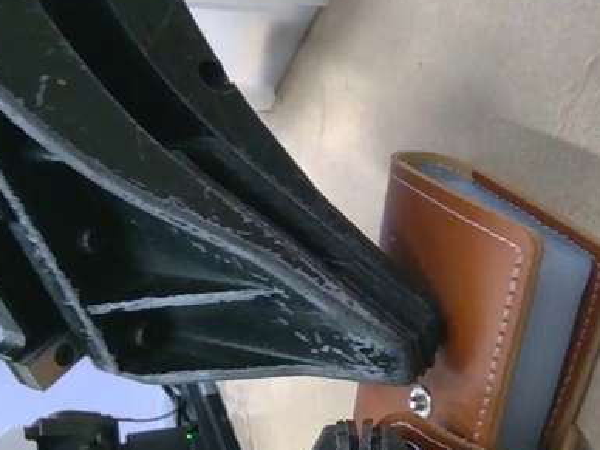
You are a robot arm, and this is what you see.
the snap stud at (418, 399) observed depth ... 0.157 m
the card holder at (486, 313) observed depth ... 0.136 m
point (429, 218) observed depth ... 0.155 m
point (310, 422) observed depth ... 0.332 m
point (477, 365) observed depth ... 0.137 m
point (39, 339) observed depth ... 0.175 m
